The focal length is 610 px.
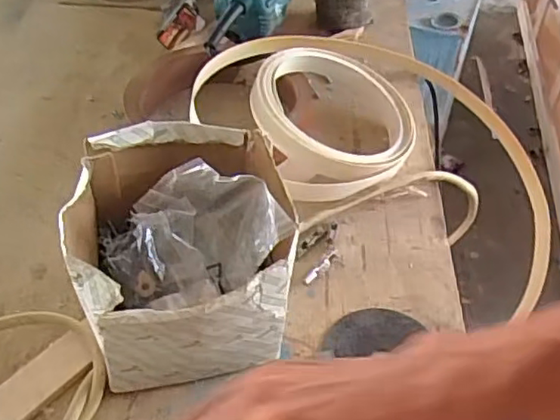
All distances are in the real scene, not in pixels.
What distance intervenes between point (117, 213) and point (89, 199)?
0.038 m

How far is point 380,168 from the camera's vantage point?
56.0cm

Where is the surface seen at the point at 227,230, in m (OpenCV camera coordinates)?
(-0.036, 0.014, 0.414)

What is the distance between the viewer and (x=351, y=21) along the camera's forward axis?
0.772m

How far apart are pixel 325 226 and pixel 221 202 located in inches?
5.83

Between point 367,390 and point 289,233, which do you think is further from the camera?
point 289,233

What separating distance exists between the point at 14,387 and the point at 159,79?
36.0 cm

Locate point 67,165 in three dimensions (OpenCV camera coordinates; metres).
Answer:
(-0.210, -0.045, 0.598)

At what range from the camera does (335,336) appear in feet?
1.530

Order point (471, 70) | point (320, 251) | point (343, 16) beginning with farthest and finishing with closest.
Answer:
point (471, 70) > point (343, 16) > point (320, 251)

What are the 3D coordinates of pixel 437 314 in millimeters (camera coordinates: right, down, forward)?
(124, 82, 484)

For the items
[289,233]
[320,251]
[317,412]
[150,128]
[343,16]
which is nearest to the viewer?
[317,412]

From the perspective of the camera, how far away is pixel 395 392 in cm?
26.9

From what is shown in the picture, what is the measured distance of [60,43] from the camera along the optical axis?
752mm

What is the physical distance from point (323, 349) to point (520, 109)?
1.783 metres

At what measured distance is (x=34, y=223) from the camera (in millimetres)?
537

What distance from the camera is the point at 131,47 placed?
74.8 centimetres

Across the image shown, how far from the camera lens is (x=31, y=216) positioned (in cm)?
54.3

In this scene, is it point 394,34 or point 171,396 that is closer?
point 171,396

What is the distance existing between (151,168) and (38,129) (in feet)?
0.819

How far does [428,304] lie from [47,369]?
11.50 inches

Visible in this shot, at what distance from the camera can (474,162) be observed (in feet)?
5.763

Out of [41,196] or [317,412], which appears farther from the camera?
[41,196]
